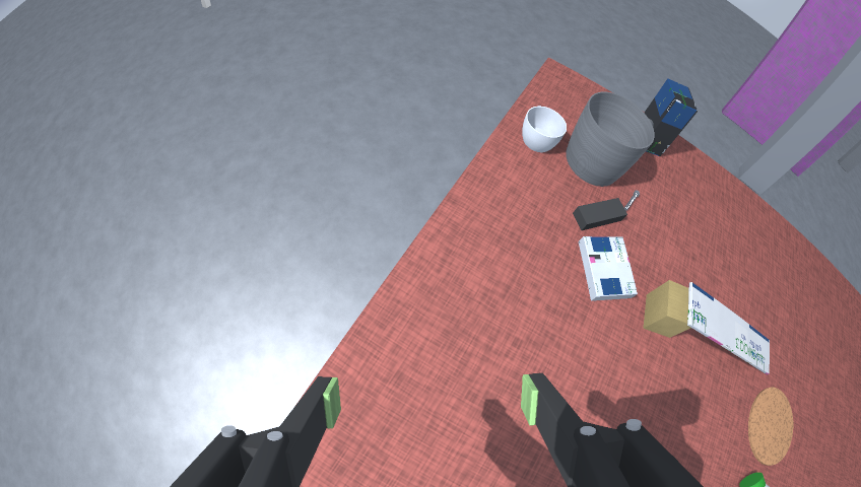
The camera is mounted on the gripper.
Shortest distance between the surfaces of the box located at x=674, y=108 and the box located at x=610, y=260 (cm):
17.3
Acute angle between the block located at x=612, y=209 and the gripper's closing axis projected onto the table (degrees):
16
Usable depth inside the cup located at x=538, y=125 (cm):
3.2
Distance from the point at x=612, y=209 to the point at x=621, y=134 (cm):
11.1
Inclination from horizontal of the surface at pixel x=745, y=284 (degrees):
0
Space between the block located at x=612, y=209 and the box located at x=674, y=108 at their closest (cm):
12.4
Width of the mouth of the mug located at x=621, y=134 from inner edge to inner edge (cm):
8.5
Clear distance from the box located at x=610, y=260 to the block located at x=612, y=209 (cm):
1.4
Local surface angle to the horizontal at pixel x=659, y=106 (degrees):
90
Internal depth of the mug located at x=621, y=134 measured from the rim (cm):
8.0
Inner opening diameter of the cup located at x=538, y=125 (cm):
4.9
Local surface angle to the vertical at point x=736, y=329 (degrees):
76
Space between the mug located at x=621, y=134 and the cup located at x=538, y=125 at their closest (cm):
0.9
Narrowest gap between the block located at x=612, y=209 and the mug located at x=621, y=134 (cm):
2.4
